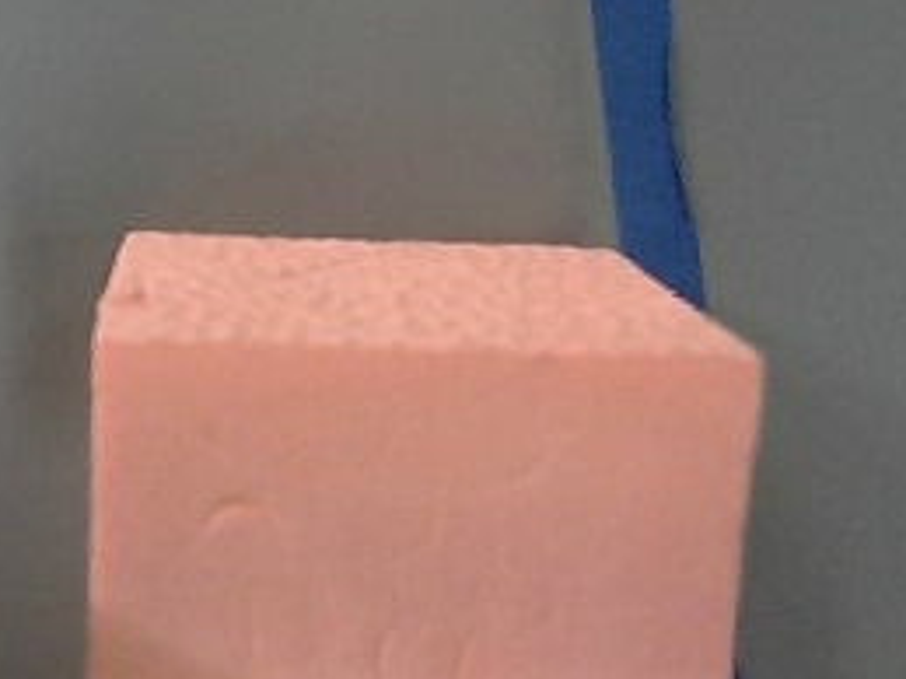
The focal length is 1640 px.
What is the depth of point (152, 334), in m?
0.138
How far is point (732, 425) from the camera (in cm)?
14.3
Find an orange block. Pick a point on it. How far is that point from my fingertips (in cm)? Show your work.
Where the fingertips would meet: pixel (454, 574), depth ≈ 15.9 cm
Orange block: pixel (421, 495), depth ≈ 14.0 cm
Forward = object depth - fingertip depth = 14.0 - 15.9 = -1.9 cm
Right of the fingertips ≈ -0.4 cm
Down from the fingertips ≈ -1.1 cm
Total distance = sqrt(forward^2 + right^2 + down^2) = sqrt((-1.9)^2 + (-0.4)^2 + (-1.1)^2) = 2.2 cm
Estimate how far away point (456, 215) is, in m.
0.200
